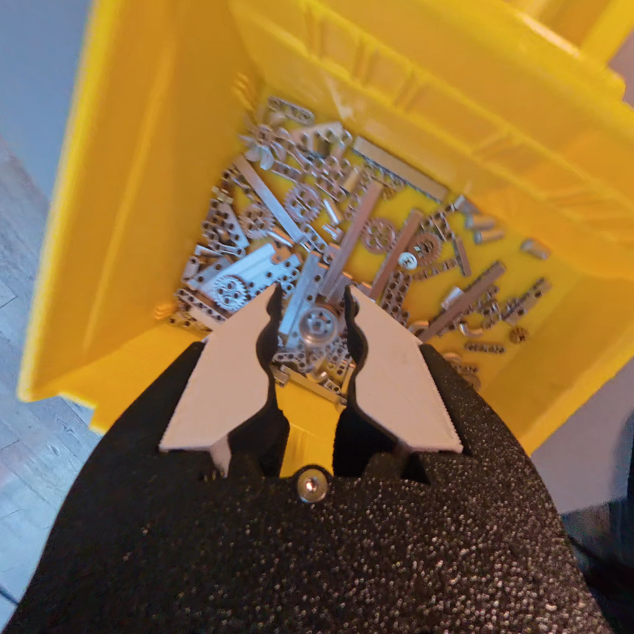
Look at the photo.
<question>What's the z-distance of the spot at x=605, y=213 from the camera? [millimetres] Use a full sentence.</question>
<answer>Judging by eye, the spot at x=605, y=213 is 124 mm from the camera.</answer>
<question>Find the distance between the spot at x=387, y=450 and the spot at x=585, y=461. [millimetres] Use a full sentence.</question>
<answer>The distance separating the spot at x=387, y=450 and the spot at x=585, y=461 is roughly 307 mm.</answer>
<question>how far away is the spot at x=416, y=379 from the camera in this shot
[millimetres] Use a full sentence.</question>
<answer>The z-distance from the camera to the spot at x=416, y=379 is 81 mm.</answer>
